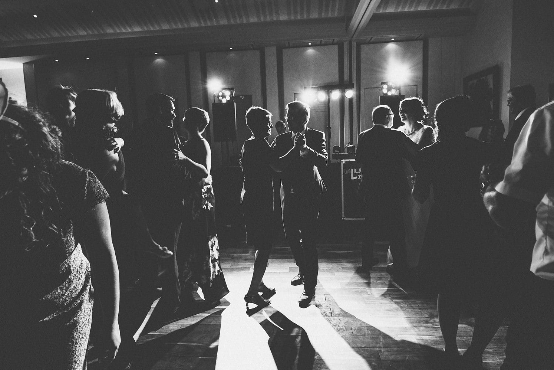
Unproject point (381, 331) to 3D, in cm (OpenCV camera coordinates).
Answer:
(76, 105, 227)

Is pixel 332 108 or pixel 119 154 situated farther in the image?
pixel 332 108

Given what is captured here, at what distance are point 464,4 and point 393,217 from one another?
17.7 ft

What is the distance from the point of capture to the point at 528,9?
4.38 metres

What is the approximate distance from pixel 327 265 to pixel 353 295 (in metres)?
0.69

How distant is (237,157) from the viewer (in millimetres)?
6545

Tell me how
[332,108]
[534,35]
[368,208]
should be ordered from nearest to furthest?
[368,208] → [534,35] → [332,108]

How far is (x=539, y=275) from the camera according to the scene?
95cm

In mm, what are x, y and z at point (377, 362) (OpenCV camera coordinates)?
(624, 1097, 1961)

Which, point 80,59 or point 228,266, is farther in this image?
point 80,59

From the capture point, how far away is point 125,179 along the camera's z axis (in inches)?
87.4

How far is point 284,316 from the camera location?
2.52 metres

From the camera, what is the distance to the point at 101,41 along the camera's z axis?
21.5 feet

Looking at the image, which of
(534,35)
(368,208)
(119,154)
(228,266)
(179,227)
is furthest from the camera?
(534,35)

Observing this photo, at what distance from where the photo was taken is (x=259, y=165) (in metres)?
2.47

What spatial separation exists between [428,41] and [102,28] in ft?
23.0

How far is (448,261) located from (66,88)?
269 cm

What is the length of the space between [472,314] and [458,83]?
5.70 m

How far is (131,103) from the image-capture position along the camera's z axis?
744 cm

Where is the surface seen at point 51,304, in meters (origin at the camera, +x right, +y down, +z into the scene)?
(-0.57, 0.30, 0.80)

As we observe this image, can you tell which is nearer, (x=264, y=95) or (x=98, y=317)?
(x=98, y=317)

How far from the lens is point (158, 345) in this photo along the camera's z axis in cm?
219

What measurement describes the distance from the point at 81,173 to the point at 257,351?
66.7 inches
